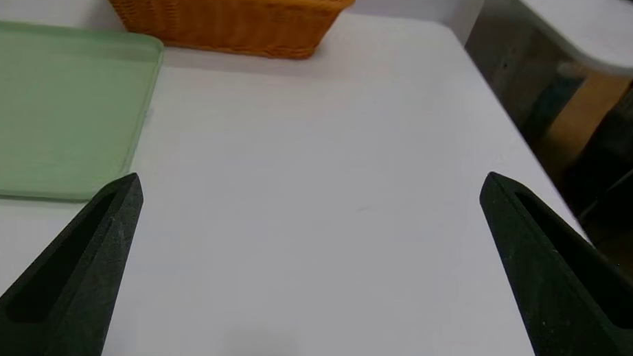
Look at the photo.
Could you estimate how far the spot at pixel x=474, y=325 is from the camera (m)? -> Close to 0.319 metres.
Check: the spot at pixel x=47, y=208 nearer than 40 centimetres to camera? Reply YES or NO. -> YES
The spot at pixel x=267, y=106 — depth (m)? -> Its depth is about 0.468 metres.
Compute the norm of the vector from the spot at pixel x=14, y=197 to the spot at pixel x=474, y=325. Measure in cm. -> Roughly 35.4 centimetres.
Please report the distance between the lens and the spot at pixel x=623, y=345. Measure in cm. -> 7.2 centimetres or so.
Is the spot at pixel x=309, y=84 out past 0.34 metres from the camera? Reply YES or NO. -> YES
